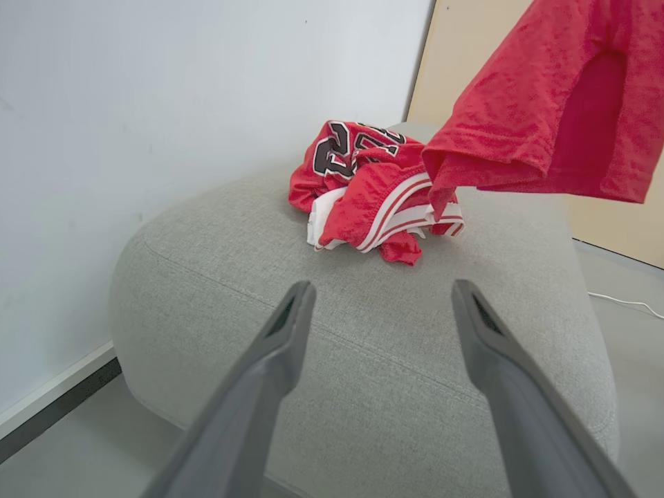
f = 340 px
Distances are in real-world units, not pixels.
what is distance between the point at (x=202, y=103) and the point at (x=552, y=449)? Close to 618 mm.
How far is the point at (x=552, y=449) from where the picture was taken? The camera is 50 mm from the point at (x=552, y=449).
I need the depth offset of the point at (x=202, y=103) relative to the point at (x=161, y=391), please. 161 mm more distance.
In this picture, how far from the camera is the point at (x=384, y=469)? Around 283 mm.
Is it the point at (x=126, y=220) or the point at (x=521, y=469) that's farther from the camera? Farther: the point at (x=126, y=220)
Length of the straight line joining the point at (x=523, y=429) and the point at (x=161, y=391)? About 430 mm apart.
